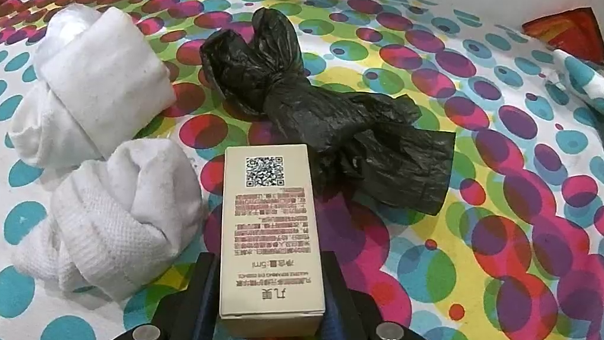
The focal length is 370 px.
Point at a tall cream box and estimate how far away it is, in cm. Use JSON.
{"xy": [269, 229], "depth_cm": 10.8}
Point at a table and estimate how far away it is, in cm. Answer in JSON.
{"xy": [532, 303], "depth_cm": 11.2}
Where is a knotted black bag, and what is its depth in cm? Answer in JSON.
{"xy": [325, 118], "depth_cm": 13.0}
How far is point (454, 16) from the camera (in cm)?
25.6
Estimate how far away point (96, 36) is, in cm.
14.0
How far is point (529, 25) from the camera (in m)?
0.24
